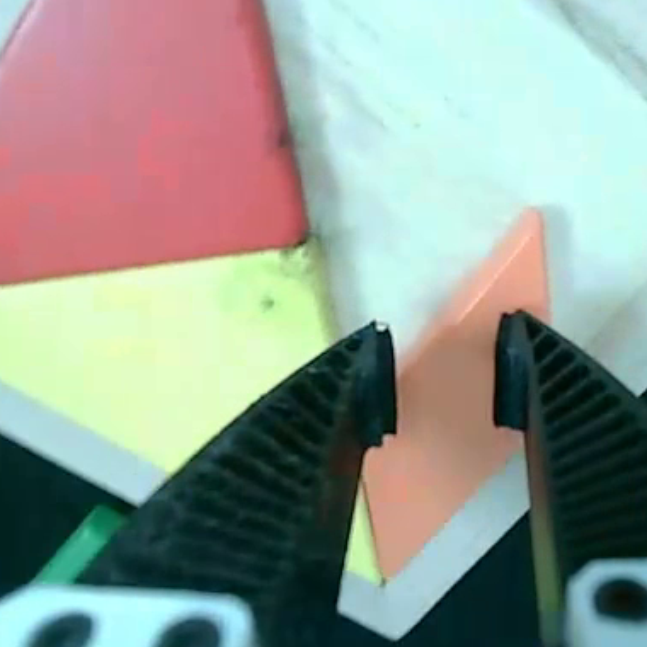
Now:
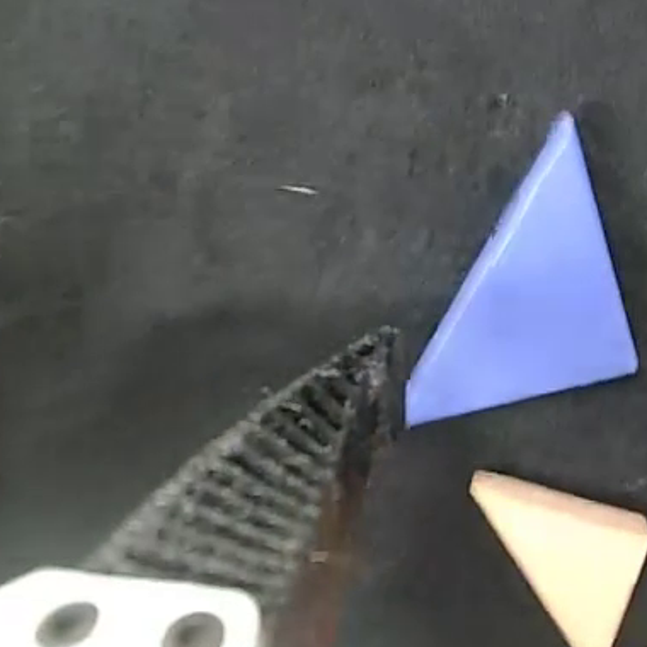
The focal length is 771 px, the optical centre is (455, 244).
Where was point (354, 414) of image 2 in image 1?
on the gripper
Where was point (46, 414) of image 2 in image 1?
out of view
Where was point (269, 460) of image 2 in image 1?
on the gripper
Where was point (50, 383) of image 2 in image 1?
out of view
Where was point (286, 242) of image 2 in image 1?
out of view
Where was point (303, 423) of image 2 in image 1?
on the gripper
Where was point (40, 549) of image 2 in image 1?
out of view
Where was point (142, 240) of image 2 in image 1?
out of view
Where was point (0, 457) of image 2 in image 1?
out of view
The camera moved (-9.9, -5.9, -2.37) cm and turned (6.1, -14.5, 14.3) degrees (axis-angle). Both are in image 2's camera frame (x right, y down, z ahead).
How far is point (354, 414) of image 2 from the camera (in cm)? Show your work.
Same point in image 1: it moves with the camera, so can't triangulate
Depth by eye ≈ 10.7 cm
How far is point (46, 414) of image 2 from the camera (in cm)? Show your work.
Same point in image 1: out of view, so can't triangulate
Depth by eye ≈ 17.1 cm
